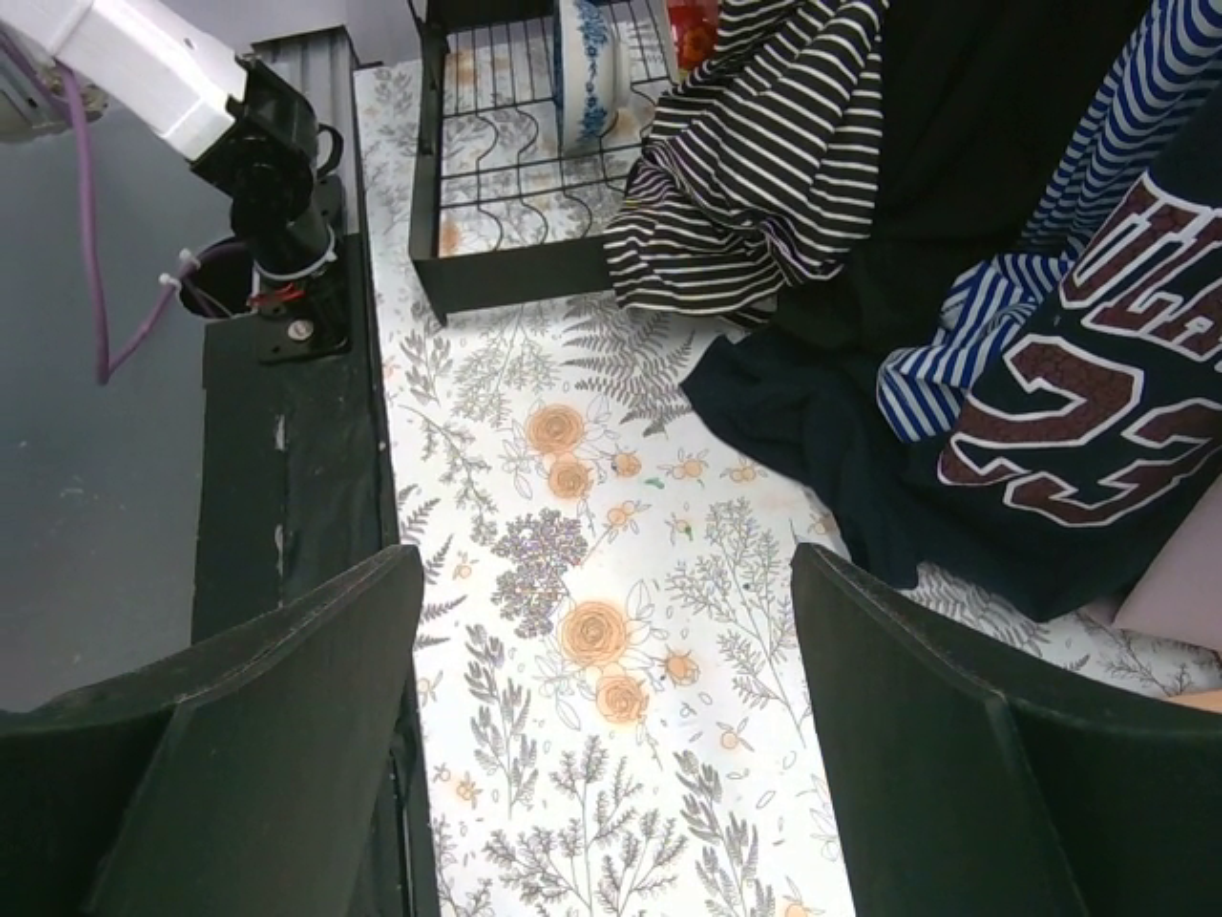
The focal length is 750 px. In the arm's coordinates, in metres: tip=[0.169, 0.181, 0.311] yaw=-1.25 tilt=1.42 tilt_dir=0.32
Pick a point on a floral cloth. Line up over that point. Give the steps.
Floral cloth: at (625, 765)
Where the gripper would land: (631, 790)
Offset right in the image ~ -0.003 m
Offset up in the image ~ 0.013 m
Image right, in the arm's axes = (cos(yaw), sin(yaw)) = (cos(-1.25), sin(-1.25)) = (0.315, -0.949)
Image up, in the arm's axes = (-sin(yaw), cos(yaw)) = (0.949, 0.315)
Move = offset right * image right + offset up * image up = -0.003 * (0.315, -0.949) + 0.013 * (0.949, 0.315) = (0.011, 0.007) m
New position = tip + move = (0.169, 0.181) + (0.011, 0.007) = (0.180, 0.188) m
Length of the move = sqrt(0.011**2 + 0.007**2) = 0.013 m
Already lined up (within 0.02 m)? 0.013 < 0.02, so yes
